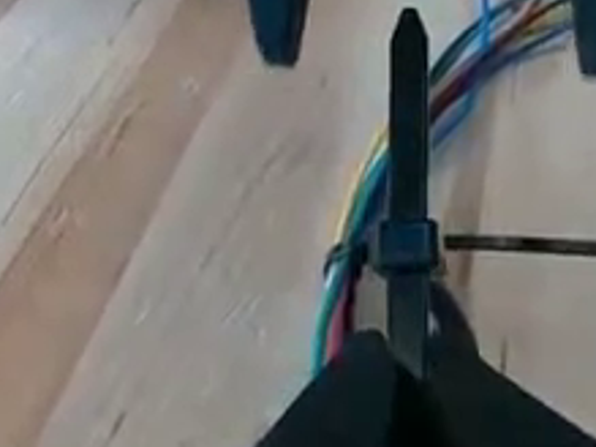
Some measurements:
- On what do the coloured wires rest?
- The coloured wires rest on a wooden surface.
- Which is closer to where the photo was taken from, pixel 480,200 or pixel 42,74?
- It looks like pixel 480,200 is nearer.
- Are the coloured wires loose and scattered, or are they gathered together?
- Gathered together
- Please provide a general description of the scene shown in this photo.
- A bundle of multicoloured wires lies on a pale wooden surface. A black strap with a pointed tip and a square head stands out in front of the wires, and a thin dark strip extends to the right. Dark parts, probably belonging to the gripper, are visible at the top and bottom edges.
